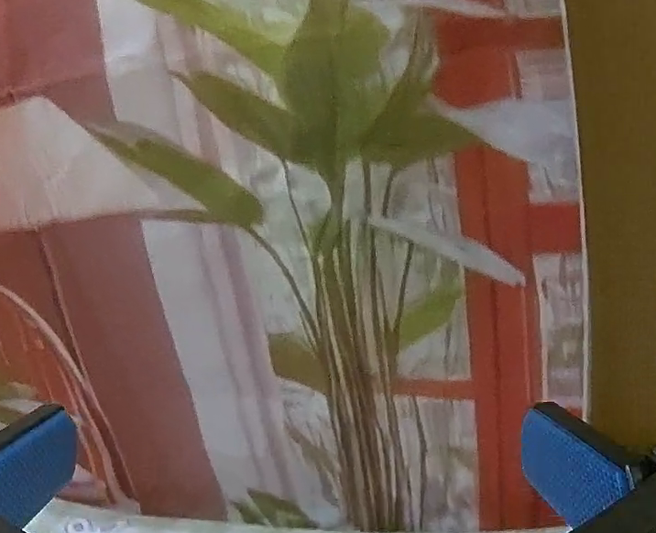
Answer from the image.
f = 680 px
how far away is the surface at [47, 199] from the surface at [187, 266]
0.157m
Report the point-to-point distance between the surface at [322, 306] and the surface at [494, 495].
It comes to 0.272m.
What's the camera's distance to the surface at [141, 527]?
About 0.725m.
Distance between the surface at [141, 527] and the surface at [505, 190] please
I get 0.537m.
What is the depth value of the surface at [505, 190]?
The surface at [505, 190] sits about 0.580m away.
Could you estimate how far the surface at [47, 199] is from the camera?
Depth: 0.632m.
